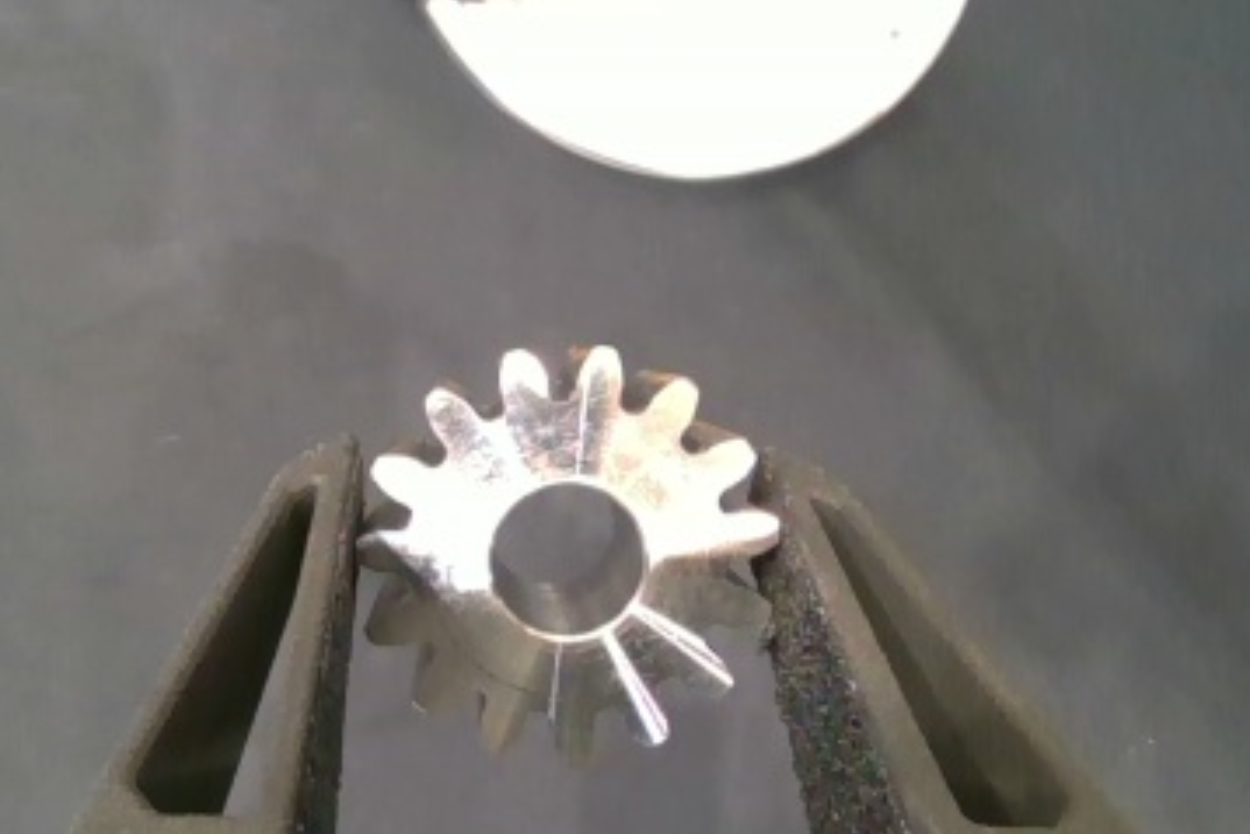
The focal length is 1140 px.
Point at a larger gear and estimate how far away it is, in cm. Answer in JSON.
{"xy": [556, 650], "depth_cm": 11.0}
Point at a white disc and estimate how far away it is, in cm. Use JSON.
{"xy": [696, 82], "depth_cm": 27.0}
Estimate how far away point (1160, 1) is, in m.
0.282
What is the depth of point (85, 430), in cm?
26.6
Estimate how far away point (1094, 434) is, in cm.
28.1
